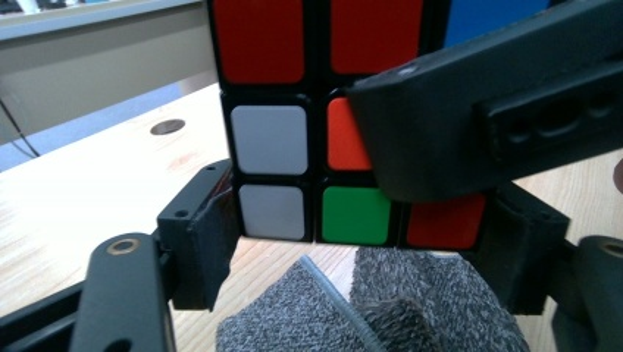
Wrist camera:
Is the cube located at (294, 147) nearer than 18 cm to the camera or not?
yes
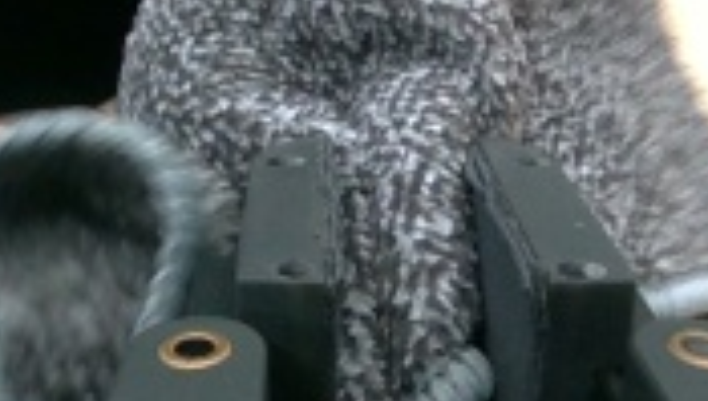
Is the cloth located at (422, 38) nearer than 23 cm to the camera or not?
yes
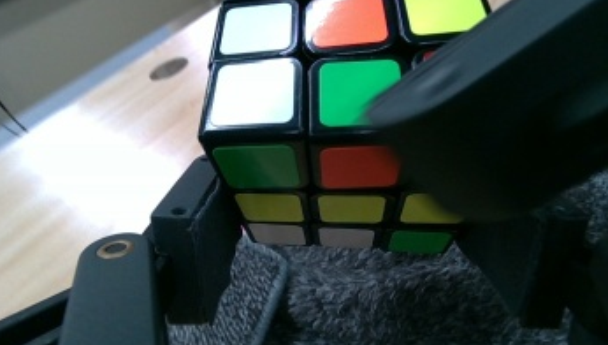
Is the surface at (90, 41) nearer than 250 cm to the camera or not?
yes
